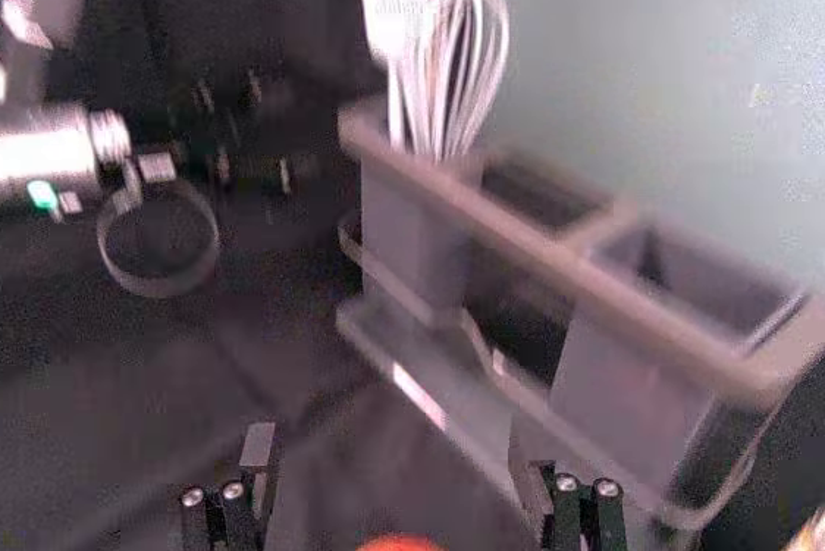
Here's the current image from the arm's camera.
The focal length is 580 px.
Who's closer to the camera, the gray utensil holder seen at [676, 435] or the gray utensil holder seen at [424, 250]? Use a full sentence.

In this photo, of the gray utensil holder seen at [676, 435] and the gray utensil holder seen at [424, 250], the one closer to the camera is the gray utensil holder seen at [676, 435].

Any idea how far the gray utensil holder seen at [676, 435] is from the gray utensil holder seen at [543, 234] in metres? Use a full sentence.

Measured in 3D, the distance from the gray utensil holder seen at [676, 435] to the gray utensil holder seen at [543, 234] is 0.09 metres.

